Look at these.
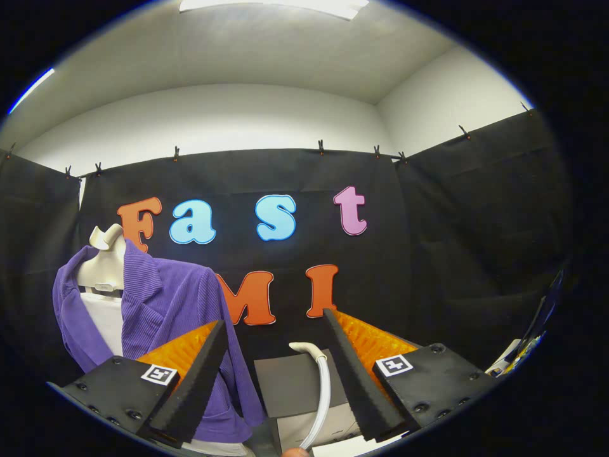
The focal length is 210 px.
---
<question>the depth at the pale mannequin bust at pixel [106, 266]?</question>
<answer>Approximately 24.6 centimeters.</answer>
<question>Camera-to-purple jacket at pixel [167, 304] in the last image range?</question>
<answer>Approximately 25.7 centimeters.</answer>
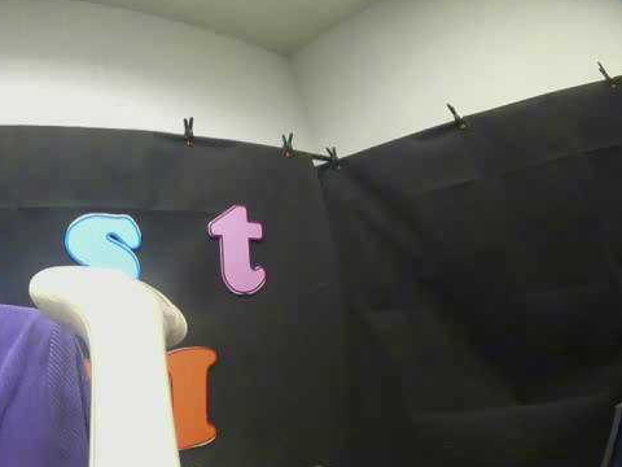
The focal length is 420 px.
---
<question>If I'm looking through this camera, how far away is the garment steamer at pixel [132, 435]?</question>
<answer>Approximately 9.7 centimeters.</answer>
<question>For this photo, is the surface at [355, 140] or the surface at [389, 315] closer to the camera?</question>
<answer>The surface at [389, 315].</answer>
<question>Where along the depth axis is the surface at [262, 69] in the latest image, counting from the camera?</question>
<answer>Approximately 269.6 centimeters.</answer>
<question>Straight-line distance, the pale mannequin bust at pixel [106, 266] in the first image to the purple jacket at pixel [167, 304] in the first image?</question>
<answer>Approximately 15.7 centimeters.</answer>
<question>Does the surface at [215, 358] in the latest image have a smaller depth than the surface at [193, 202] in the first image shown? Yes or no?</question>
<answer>No.</answer>
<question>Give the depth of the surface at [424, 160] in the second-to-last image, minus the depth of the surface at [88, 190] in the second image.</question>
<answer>17.7 centimeters.</answer>
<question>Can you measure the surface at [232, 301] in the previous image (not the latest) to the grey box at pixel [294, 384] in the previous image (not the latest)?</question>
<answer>Approximately 54.4 centimeters.</answer>
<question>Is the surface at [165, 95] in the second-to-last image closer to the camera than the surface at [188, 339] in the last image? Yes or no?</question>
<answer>No.</answer>
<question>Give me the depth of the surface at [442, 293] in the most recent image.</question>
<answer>Approximately 142.9 centimeters.</answer>
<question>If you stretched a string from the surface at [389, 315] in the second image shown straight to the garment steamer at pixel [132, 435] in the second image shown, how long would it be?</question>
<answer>Approximately 147.6 centimeters.</answer>
